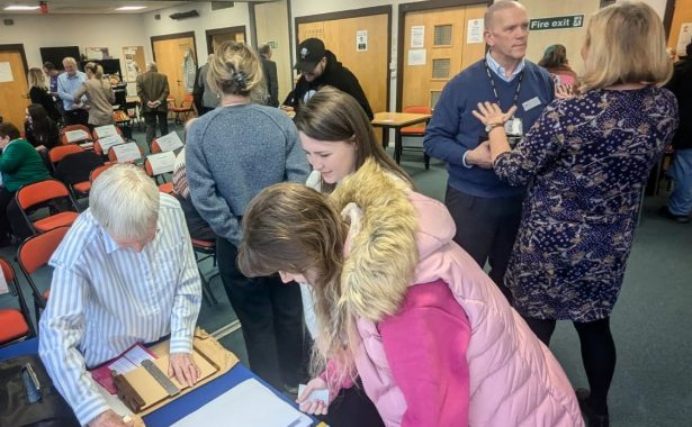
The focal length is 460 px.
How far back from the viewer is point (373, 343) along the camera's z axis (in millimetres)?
795

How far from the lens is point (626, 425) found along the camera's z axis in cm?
183

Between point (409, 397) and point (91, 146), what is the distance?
5345 mm

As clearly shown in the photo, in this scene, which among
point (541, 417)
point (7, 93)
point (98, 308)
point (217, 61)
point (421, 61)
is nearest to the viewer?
point (541, 417)

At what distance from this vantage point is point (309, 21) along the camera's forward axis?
301 inches

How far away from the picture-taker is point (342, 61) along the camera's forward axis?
747 cm

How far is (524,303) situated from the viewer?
5.23 ft

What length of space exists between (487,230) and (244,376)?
114 centimetres

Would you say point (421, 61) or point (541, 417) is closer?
point (541, 417)

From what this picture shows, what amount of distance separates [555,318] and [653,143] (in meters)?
0.64

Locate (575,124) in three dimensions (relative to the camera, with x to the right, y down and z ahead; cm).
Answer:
(64, -25, 127)

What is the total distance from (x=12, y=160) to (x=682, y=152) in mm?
5645

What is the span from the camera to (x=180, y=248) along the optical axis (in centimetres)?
142

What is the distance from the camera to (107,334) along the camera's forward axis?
128 cm

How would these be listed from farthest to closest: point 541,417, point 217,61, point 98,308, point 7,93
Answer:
point 7,93
point 217,61
point 98,308
point 541,417

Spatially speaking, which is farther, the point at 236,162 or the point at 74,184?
the point at 74,184

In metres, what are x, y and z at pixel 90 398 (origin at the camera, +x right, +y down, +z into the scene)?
(-0.59, 0.43, 1.05)

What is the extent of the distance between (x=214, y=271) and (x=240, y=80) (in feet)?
6.92

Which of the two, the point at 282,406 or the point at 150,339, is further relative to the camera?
the point at 150,339

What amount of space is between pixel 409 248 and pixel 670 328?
243cm

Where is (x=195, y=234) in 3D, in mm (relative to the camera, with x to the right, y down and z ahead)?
(-874, 121, 2646)

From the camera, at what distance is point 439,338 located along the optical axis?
0.73 metres

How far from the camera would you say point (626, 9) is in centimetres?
119
